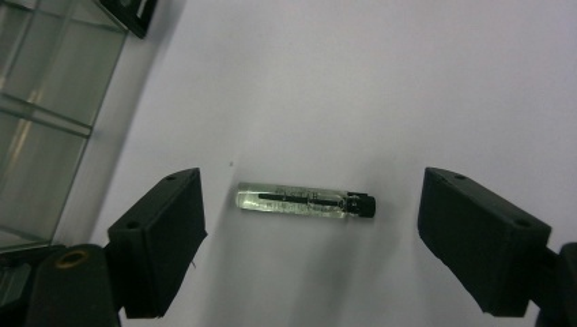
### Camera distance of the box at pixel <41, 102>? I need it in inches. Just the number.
5.0

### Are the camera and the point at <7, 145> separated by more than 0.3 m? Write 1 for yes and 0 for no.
0

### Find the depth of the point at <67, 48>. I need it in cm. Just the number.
12.8

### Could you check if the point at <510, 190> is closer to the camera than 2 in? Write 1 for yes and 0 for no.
0

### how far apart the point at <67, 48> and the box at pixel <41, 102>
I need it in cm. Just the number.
2.6

